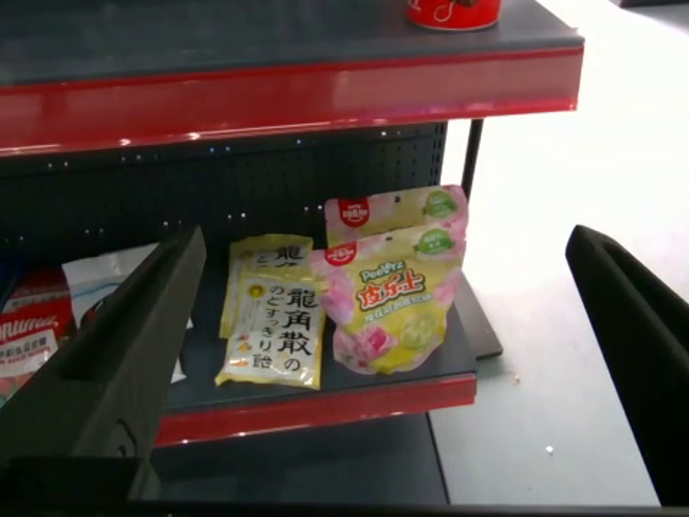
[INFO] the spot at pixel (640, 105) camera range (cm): 196
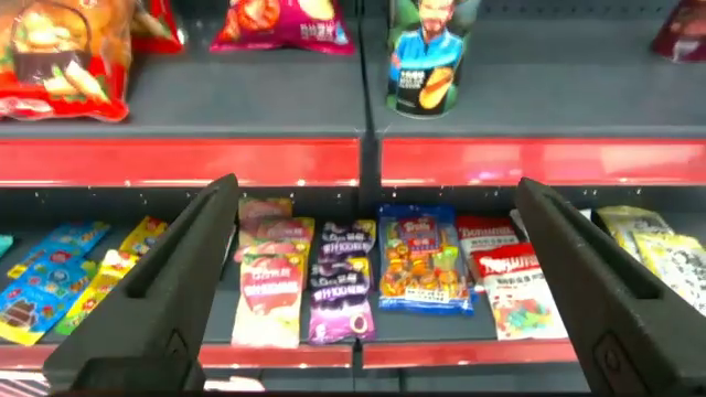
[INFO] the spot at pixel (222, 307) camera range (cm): 64
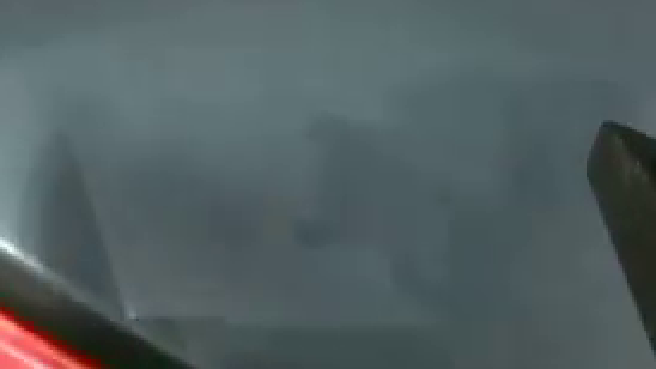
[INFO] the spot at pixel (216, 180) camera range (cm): 15
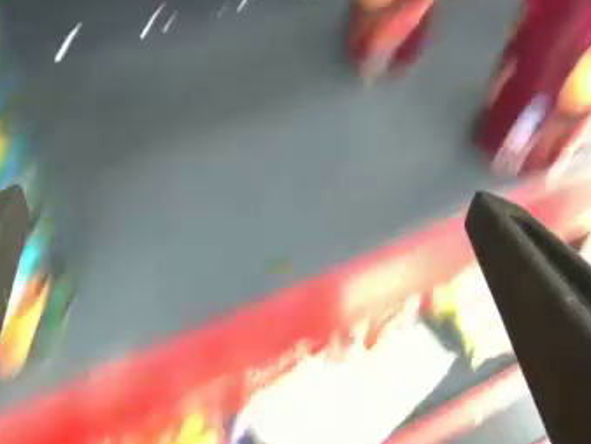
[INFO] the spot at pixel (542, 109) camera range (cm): 37
